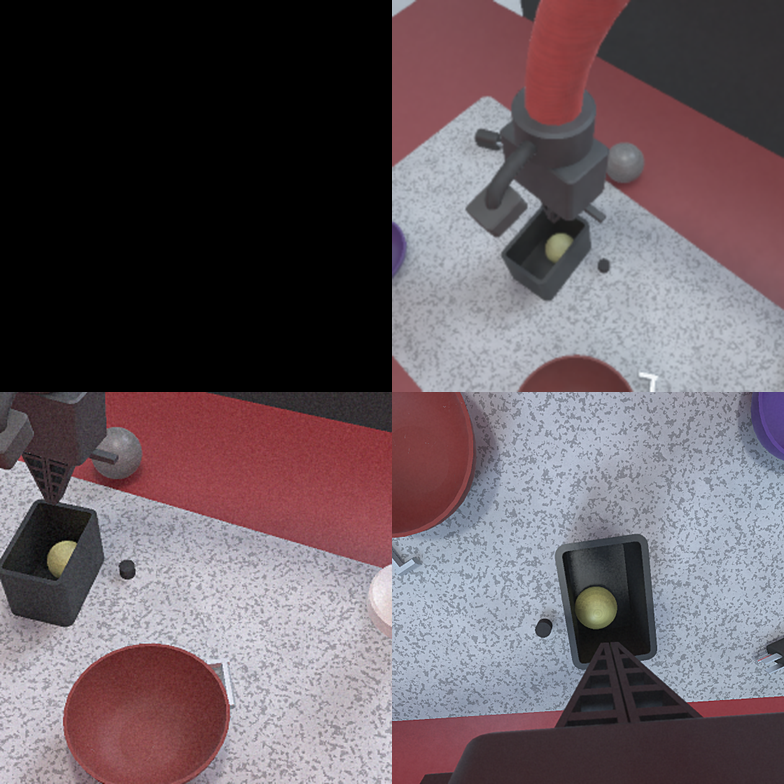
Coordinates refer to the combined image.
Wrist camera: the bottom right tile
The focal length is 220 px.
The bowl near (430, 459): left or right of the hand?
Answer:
left
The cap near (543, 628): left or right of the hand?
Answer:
left
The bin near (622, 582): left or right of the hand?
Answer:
right
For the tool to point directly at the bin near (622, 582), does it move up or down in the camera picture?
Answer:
up
